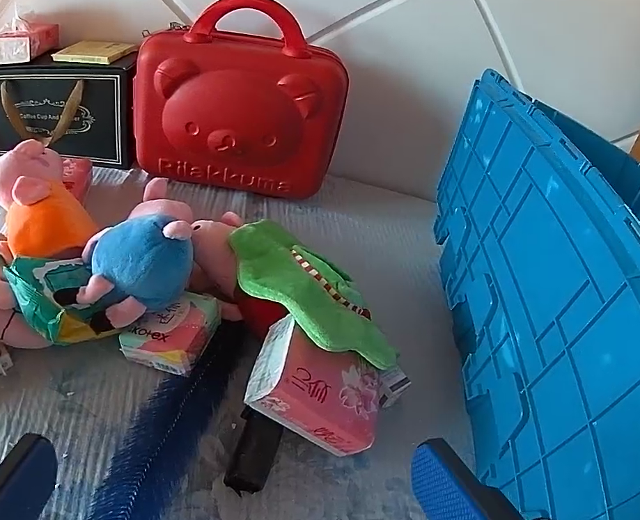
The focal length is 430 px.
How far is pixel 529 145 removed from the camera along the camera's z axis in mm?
371

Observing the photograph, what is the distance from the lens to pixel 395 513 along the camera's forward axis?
361 millimetres

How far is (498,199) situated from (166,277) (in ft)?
1.095

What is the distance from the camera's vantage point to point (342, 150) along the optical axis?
777mm

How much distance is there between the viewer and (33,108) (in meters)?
0.554

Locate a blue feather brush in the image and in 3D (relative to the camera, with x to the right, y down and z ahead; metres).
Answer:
[161,437], at (-0.134, 0.154, 0.331)

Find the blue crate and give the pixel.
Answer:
(600,347)

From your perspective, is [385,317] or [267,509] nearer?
[267,509]

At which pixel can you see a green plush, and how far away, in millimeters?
[301, 284], 389 millimeters

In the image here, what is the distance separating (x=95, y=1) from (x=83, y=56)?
13.6 cm

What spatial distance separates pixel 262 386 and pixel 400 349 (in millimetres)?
230

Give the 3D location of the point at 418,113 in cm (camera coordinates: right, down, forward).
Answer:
(18.4, -26.2, 72.5)

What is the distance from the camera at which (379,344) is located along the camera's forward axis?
40.7cm

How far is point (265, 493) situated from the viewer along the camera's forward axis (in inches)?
13.59

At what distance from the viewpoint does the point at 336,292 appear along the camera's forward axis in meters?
0.414

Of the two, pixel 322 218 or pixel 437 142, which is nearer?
pixel 322 218

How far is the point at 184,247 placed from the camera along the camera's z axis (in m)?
0.369

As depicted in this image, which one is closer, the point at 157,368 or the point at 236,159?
the point at 157,368

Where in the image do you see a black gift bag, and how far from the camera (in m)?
(53, 113), 0.565 m

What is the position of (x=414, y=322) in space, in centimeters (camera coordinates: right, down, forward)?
(12.7, 8.0, 56.0)

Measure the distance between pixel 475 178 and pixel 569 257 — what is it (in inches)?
8.28

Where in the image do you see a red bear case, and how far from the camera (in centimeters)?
(238, 103), 54.0 centimeters
